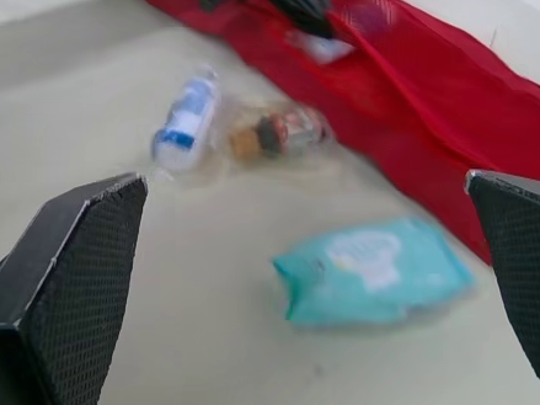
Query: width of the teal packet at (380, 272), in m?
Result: 0.050 m
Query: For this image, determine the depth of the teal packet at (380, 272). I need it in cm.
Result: 25.3 cm
